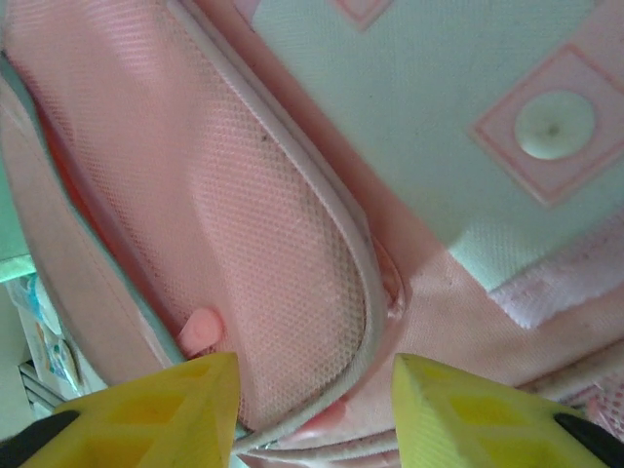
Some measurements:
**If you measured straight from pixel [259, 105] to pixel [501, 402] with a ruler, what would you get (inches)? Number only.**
3.5

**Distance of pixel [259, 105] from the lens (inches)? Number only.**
4.1

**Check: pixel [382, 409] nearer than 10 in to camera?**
Yep

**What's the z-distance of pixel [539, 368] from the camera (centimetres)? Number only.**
9.7

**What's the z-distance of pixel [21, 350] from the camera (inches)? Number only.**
25.6

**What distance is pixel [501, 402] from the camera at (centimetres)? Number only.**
6.9

